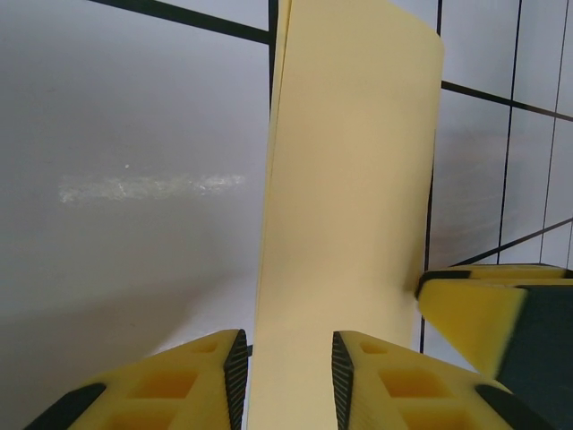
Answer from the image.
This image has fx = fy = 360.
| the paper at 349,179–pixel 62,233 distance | 0.10 m |
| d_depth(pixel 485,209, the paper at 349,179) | 0.09 m |
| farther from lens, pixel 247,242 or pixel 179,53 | Pixel 247,242 |
